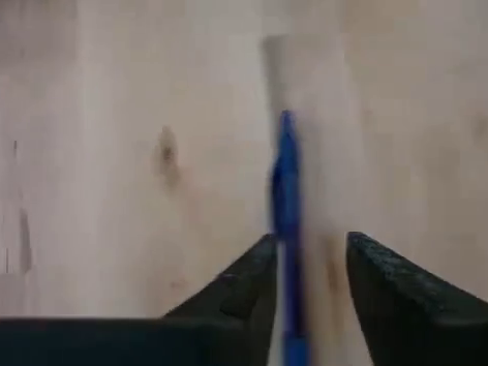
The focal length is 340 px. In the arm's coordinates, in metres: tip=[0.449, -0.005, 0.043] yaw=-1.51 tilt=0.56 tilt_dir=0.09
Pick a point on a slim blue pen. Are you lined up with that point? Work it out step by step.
Slim blue pen: pixel (285, 186)
Where the gripper would land: (303, 247)
Offset right in the picture ≈ -0.008 m
Offset up in the picture ≈ 0.029 m
Picture right, in the arm's axes = (cos(yaw), sin(yaw)) = (cos(-1.51), sin(-1.51)) = (0.061, -0.998)
Picture up, in the arm's axes = (-sin(yaw), cos(yaw)) = (0.998, 0.061)
Move = offset right · picture right + offset up · picture up = -0.008 · (0.061, -0.998) + 0.029 · (0.998, 0.061) = (0.028, 0.010) m
Target = tip + move = (0.449, -0.005) + (0.028, 0.010) = (0.477, 0.005) m
Length of the move = √(0.028² + 0.010²) = 0.030 m
Lined up (within 0.02 m)? 0.030 ≥ 0.02, so no
